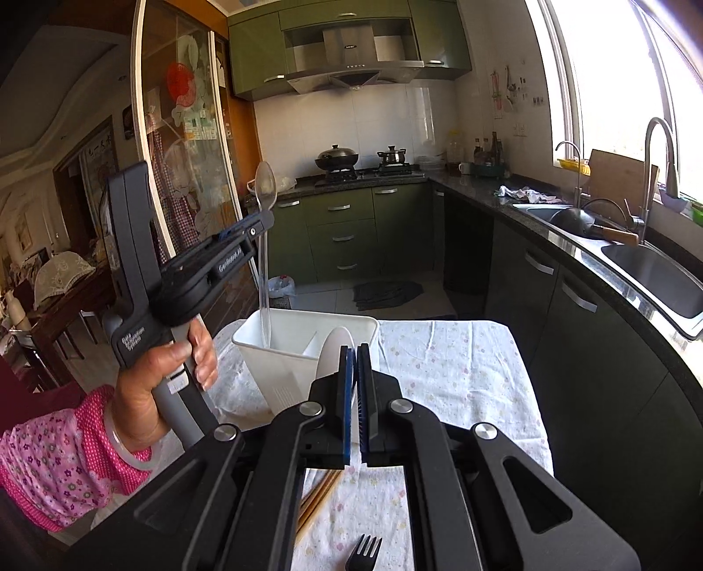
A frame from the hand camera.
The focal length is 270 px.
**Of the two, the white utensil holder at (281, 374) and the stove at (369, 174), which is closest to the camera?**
white utensil holder

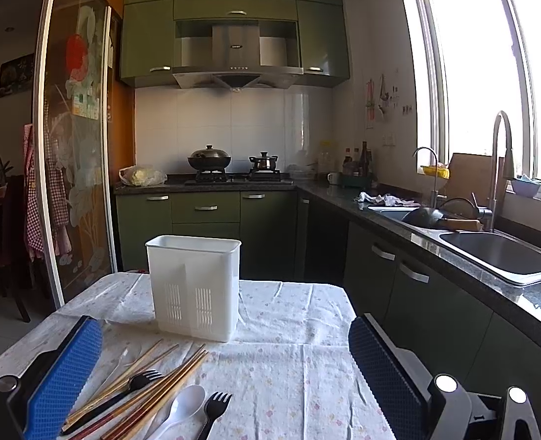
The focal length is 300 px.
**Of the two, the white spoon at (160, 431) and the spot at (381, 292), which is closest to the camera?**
white spoon at (160, 431)

